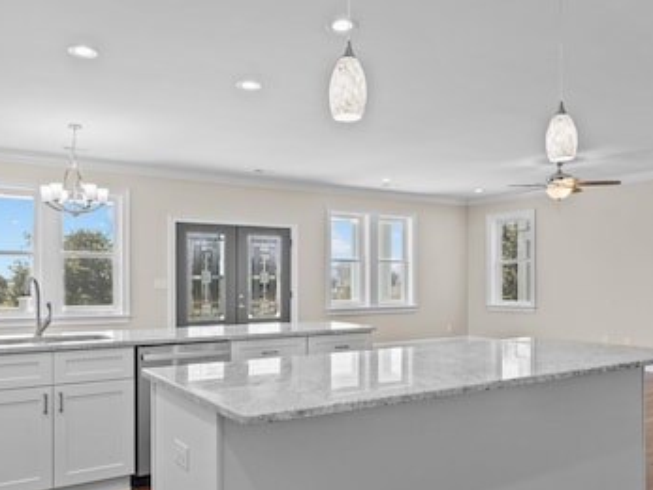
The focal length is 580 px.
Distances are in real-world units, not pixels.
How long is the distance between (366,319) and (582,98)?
5057 millimetres

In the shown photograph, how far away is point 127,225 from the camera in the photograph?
22.1ft

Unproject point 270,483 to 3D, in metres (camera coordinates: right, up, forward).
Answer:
(-0.19, -0.77, 1.82)

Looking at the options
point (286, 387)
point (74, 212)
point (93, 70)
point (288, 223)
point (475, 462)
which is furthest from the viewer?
point (288, 223)

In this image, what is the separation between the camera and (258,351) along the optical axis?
3946 millimetres

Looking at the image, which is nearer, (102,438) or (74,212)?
(102,438)

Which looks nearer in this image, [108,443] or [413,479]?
[413,479]

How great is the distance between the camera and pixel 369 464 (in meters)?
2.05

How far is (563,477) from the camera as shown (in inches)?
106

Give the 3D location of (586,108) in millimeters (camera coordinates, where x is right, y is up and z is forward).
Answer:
(2103, 1103, 5021)

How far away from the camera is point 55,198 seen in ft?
16.8

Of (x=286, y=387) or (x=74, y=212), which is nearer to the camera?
(x=286, y=387)

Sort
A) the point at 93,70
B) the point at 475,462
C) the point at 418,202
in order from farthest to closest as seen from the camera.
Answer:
the point at 418,202 > the point at 93,70 > the point at 475,462

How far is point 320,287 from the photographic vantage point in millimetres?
8503

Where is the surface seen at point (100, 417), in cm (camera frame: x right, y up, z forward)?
(-135, -103, 327)

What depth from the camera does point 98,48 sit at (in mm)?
3466

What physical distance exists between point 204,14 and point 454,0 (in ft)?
4.25

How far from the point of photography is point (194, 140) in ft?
18.8

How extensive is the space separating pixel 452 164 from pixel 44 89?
15.8 ft

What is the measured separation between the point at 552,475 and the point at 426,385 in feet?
3.70

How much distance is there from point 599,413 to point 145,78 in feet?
11.3

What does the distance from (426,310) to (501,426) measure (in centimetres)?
744

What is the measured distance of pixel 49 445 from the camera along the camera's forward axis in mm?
3095
